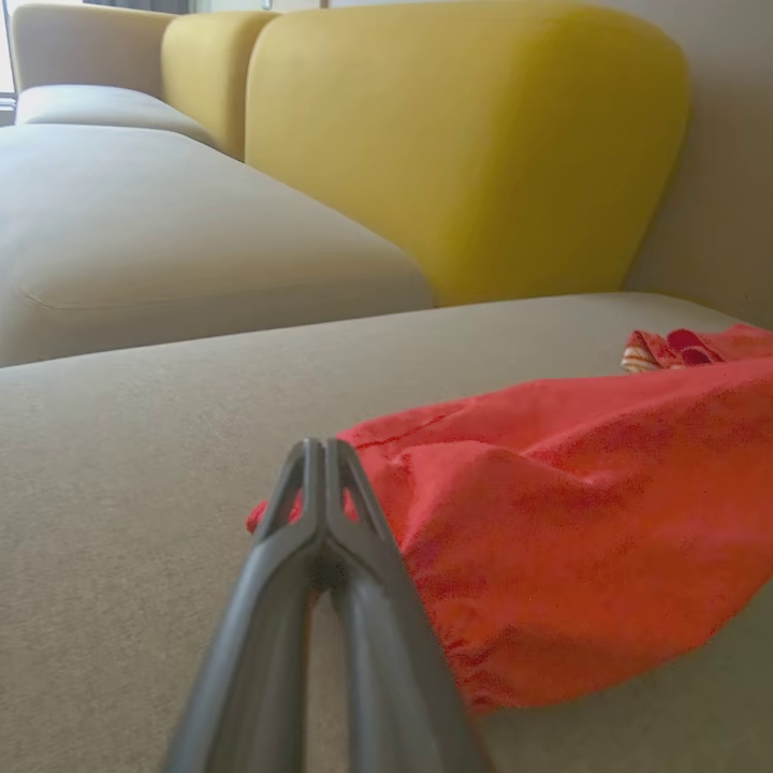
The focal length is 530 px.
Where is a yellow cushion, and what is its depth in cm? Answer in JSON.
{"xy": [473, 121], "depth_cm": 72.4}
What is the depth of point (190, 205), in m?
0.792
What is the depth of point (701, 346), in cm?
39.9
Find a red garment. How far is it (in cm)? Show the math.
Location: (602, 502)
Opposite edges: (671, 370), (728, 618)
Size in pixels = √((728 − 671)² + (618 − 370)²) = 254 px
Actual size ≈ 10.7 cm
Depth = focal length × actual size / size in pixels = 530 × 10.7 / 254 = 22.3 cm
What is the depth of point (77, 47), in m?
2.179
